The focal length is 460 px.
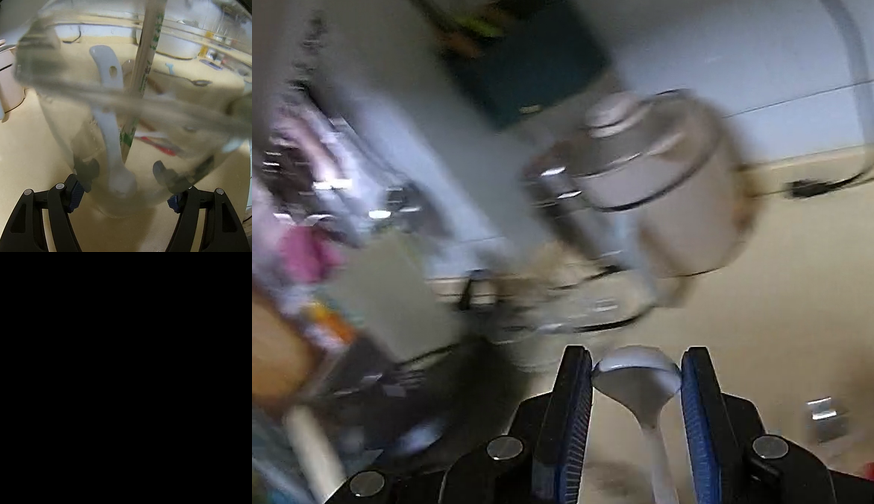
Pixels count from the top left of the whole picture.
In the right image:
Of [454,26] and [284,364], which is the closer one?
[454,26]

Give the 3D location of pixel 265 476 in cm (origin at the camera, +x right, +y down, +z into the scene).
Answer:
(-97.9, 70.0, 111.3)

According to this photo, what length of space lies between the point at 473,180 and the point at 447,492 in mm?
671

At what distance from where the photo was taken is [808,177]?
1.724 ft

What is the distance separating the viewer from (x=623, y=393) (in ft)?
0.40

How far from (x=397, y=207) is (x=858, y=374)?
74.3cm

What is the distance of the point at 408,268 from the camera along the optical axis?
1.954 ft

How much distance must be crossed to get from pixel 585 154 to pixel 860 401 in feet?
1.29

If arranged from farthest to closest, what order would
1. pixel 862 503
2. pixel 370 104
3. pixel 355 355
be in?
pixel 355 355
pixel 370 104
pixel 862 503

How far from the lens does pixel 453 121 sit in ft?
2.24

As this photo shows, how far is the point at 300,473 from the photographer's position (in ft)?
3.87

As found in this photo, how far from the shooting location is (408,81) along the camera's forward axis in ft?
2.09

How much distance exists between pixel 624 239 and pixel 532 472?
1.423 ft

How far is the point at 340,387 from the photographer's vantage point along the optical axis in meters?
1.05

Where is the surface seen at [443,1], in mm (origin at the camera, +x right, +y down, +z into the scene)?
(-216, -417, 680)

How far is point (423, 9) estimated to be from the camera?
608mm

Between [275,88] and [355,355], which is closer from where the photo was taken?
[275,88]
